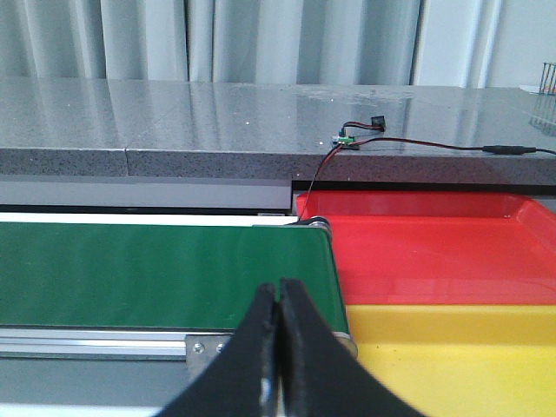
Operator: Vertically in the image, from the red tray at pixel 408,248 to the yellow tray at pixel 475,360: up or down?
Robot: down
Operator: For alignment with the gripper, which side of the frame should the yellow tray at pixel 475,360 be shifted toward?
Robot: left
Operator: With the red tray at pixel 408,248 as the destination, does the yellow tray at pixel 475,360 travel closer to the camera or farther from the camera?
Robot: farther
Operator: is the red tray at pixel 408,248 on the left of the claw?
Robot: no
